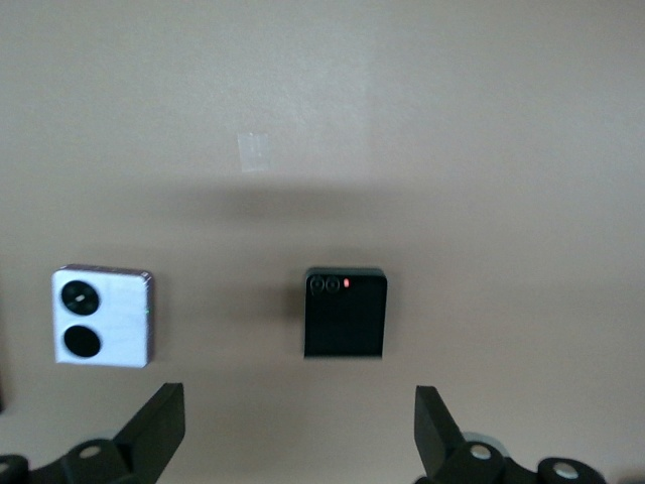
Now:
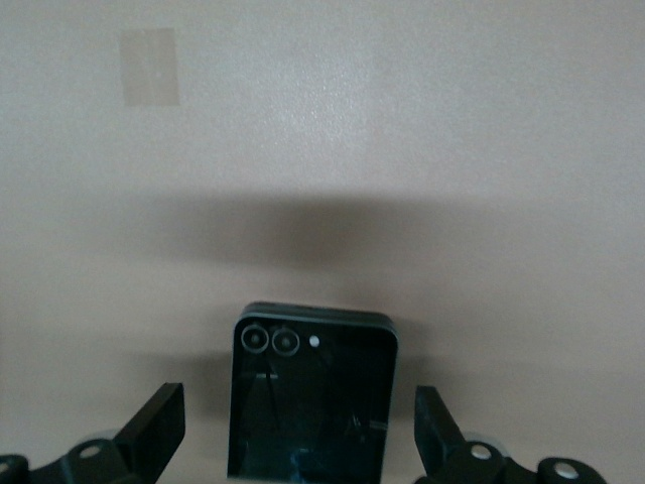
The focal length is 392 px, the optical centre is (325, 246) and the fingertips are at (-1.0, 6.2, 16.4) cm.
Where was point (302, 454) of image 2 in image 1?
[342, 338]
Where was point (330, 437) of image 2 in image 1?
[356, 328]
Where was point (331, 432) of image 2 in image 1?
[356, 325]
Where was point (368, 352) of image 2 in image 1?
[372, 285]
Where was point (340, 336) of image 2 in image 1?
[357, 279]
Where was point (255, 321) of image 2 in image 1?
[317, 276]
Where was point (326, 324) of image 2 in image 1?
[350, 275]
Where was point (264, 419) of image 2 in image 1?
[322, 322]
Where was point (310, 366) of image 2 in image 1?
[344, 295]
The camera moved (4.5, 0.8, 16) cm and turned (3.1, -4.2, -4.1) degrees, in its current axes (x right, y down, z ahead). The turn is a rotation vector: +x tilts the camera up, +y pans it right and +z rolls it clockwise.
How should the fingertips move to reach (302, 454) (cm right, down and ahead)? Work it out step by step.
In image 1: (342, 338)
Lens distortion: small
With the camera's turn undone = (342, 338) rotated by (-3.1, 4.2, 4.1) degrees = (364, 363)
Disparity in y = 363 - 454 = -91 px
Pixels from centre = 363 - 246 = 117 px
Depth = (focal length * move down - pixels from centre * move ahead) / disparity = (392 * 0.8 - 117 * 16) / (-91) = (313.6 - 1872) / (-91) = -1558.4 / (-91) = 17.1 cm
Right of the camera = (x - centre x) * depth / focal length = (302 - 325) * 17.1 / 392 = -1.0 cm
Down from the camera = (y - centre y) * depth / focal length = (454 - 246) * 17.1 / 392 = 9.1 cm
From the fingertips = (right, down, depth) - fingertips = (-1.0, 9.1, 17.1) - (-1.0, 6.2, 16.4) = (0.0, 2.9, 0.7) cm
Between the fingers? no
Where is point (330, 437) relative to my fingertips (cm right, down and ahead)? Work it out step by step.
In image 1: (356, 328)
Lens distortion: small
With the camera's turn undone = (356, 328) rotated by (-3.1, 4.2, 4.1) degrees = (379, 354)
Disparity in y = 354 - 437 = -83 px
Pixels from centre = 354 - 246 = 108 px
Depth = (focal length * move down - pixels from centre * move ahead) / disparity = (392 * 0.8 - 108 * 16) / (-83) = (313.6 - 1728) / (-83) = -1414.4 / (-83) = 17.0 cm
Right of the camera = (x - centre x) * depth / focal length = (330 - 325) * 17.0 / 392 = 0.2 cm
Down from the camera = (y - centre y) * depth / focal length = (437 - 246) * 17.0 / 392 = 8.3 cm
From the fingertips = (right, down, depth) - fingertips = (0.2, 8.3, 17.0) - (-1.0, 6.2, 16.4) = (1.2, 2.1, 0.6) cm
Between the fingers? no
